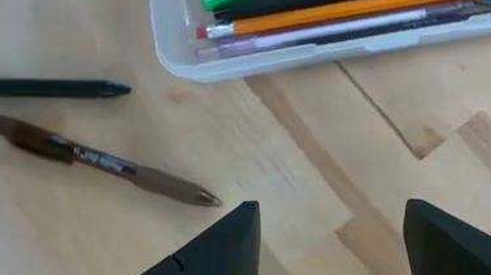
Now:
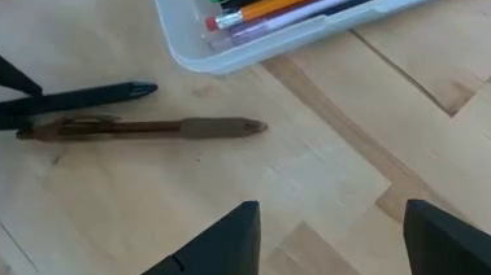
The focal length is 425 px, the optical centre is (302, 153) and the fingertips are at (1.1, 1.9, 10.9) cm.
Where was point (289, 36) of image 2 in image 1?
[276, 58]
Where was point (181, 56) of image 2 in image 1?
[165, 57]
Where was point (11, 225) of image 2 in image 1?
out of view
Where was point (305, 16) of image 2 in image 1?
[296, 41]
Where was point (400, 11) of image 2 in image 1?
[386, 52]
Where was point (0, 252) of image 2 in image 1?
out of view
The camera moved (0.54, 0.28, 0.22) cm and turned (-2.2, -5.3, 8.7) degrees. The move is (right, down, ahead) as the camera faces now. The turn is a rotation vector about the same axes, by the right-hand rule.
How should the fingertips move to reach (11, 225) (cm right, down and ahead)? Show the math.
In image 1: out of view, so can't triangulate
Depth by eye: about 24.0 cm
Right of the camera: about -16.7 cm
Down from the camera: about 4.1 cm
From the fingertips = (right, down, depth) - fingertips = (-16.7, 4.1, 24.0) - (1.1, 1.9, 10.9) = (-17.8, 2.2, 13.1) cm
Between the fingers? no
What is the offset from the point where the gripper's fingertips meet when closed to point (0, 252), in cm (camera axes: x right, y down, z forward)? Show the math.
In image 1: out of view, so can't triangulate
Depth by eye: about 23.9 cm
Right of the camera: about -17.2 cm
Down from the camera: about 5.6 cm
From the fingertips = (right, down, depth) - fingertips = (-17.2, 5.6, 23.9) - (1.1, 1.9, 10.9) = (-18.3, 3.7, 13.0) cm
Between the fingers? no
